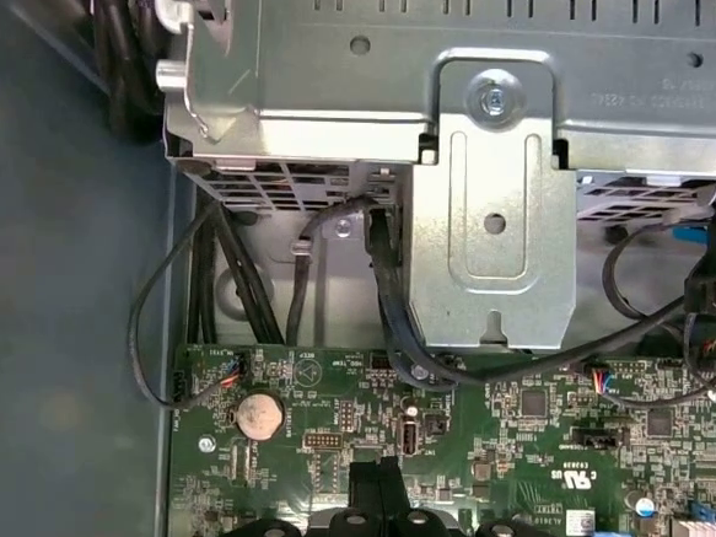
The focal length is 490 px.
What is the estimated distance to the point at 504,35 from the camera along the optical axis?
0.145 meters

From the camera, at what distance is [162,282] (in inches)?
8.10

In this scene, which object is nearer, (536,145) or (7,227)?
(7,227)

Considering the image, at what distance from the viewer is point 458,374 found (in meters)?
0.185

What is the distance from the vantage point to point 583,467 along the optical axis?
0.716 feet

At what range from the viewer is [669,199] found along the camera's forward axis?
0.181 meters

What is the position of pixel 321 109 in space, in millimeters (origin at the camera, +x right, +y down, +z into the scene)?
(-11, -46, 143)

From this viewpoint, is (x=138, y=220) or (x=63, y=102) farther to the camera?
(x=138, y=220)

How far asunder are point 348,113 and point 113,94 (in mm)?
71

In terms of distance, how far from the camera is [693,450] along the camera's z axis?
22.0cm

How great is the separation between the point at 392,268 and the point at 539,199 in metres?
0.047

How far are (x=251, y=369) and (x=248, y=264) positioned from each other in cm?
4.8

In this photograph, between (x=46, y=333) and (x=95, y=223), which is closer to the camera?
(x=46, y=333)

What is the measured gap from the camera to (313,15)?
0.469ft

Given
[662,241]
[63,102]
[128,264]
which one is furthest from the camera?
[662,241]

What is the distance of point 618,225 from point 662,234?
2.3 centimetres

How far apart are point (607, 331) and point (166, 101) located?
0.704 ft

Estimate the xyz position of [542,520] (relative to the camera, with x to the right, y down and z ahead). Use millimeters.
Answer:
(83, 113, 216)

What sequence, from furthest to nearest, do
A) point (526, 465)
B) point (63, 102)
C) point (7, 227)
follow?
point (526, 465) > point (63, 102) > point (7, 227)

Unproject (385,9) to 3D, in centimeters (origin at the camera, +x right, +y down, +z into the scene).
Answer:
(0.8, -7.6, 14.4)

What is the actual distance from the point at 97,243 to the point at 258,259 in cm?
9.1

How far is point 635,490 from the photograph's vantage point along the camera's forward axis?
0.218m

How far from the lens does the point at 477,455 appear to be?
0.217m
